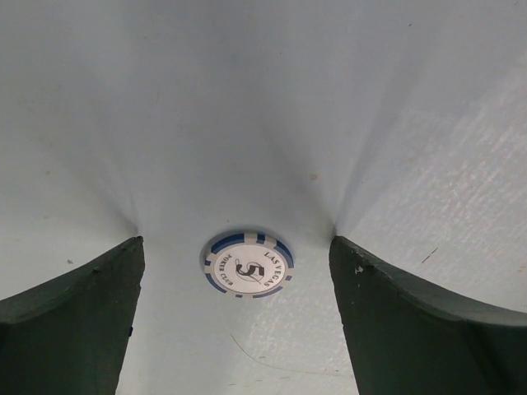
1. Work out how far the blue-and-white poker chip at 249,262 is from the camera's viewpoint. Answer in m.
0.156 m
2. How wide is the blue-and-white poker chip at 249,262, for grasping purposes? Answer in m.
0.040 m
